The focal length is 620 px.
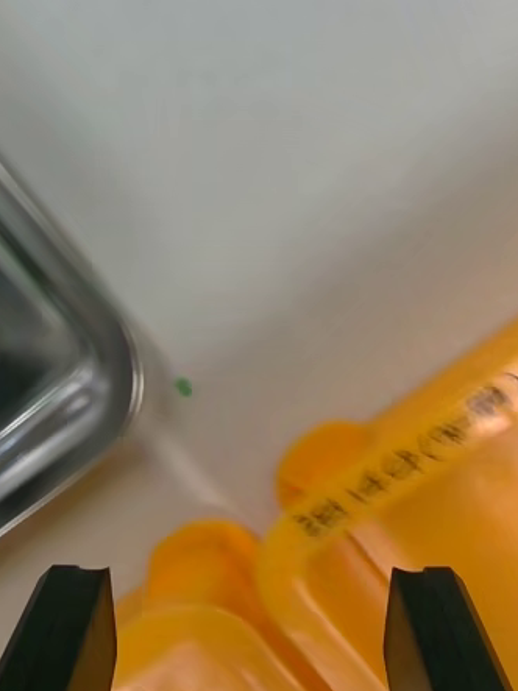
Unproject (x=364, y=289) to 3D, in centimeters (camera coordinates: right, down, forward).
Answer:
(4.1, -2.2, 24.0)

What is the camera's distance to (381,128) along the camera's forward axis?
0.225 m

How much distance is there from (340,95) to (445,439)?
0.129 m

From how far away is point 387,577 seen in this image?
26.4 cm

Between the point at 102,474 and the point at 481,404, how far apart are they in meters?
0.158

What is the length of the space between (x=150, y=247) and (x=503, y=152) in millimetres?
139

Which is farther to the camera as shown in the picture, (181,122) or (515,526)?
(515,526)

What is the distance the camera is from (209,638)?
0.198 meters

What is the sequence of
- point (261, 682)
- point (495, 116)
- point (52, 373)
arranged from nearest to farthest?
point (261, 682) < point (495, 116) < point (52, 373)

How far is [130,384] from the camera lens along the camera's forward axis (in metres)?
0.223

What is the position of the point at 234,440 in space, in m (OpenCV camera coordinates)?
(-0.010, 0.038, 0.257)

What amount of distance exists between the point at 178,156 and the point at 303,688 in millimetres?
187

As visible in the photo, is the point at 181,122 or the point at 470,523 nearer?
the point at 181,122

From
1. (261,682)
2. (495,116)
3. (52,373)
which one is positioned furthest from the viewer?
(52,373)

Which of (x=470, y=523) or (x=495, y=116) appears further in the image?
(x=470, y=523)

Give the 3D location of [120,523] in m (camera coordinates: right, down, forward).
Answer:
(-0.058, 0.075, 0.267)

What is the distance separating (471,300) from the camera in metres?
0.240

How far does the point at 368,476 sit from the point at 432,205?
0.109 metres

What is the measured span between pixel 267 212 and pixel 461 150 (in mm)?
77

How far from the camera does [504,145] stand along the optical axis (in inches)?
8.88

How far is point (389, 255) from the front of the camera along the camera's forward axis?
0.237 metres

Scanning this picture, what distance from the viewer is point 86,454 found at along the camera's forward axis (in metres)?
0.231

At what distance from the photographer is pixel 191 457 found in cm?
25.9
